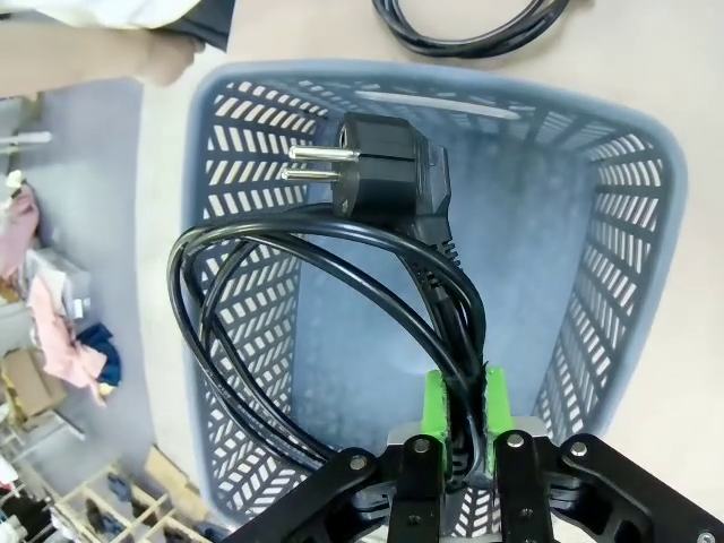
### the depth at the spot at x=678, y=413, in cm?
About 24.6 cm from the camera.

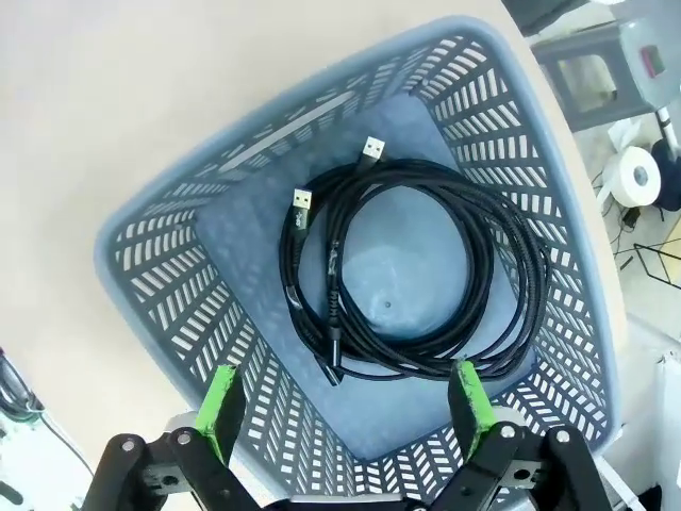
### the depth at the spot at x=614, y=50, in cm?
About 73.4 cm from the camera.

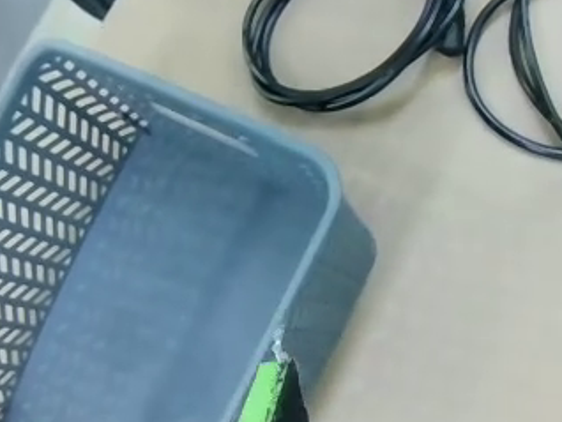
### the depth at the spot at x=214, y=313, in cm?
About 41.1 cm from the camera.

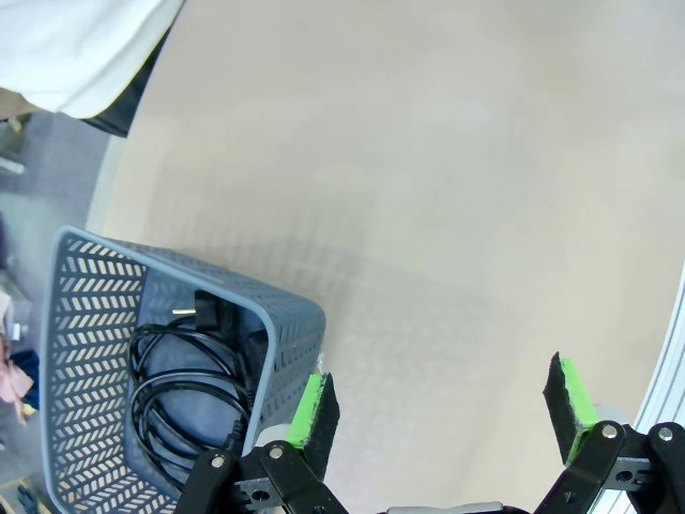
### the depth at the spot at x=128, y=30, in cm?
About 34.1 cm from the camera.

